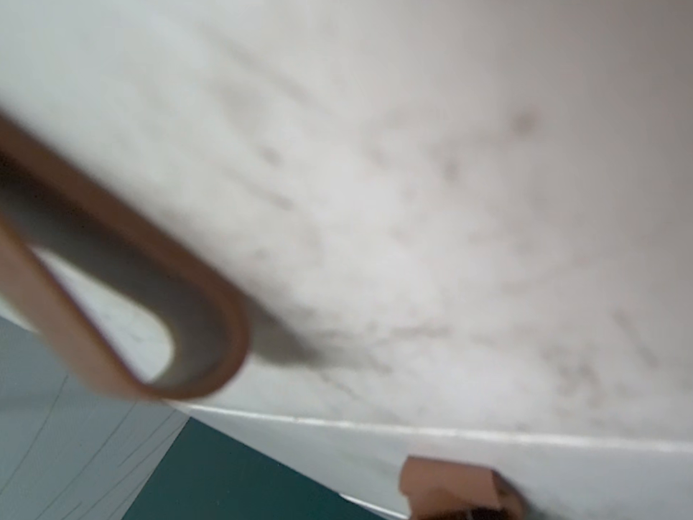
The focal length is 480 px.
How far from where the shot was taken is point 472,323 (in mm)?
46

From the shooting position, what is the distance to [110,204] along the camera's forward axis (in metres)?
0.055

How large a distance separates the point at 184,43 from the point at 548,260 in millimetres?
31

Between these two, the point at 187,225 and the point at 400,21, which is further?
the point at 187,225

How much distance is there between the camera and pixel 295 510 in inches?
13.17

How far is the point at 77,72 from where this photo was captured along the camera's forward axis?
0.045m

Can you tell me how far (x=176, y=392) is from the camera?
0.071 m

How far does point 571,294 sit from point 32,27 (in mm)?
46

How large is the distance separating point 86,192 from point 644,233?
0.169 feet

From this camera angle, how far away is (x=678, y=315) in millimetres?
34

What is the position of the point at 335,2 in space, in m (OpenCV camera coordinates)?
(0.000, -0.015, 0.033)

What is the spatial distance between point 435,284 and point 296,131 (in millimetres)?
17

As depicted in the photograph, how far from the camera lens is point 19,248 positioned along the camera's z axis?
5.8 cm

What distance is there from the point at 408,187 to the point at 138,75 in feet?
0.073

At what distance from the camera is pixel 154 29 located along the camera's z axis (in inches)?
1.56

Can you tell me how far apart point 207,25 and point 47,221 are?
0.108 feet

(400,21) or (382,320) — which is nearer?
(400,21)

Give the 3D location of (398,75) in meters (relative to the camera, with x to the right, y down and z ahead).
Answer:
(0.004, -0.012, 0.034)

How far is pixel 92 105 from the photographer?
1.84 inches

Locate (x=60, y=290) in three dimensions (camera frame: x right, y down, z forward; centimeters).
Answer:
(-3.0, 0.3, 6.1)
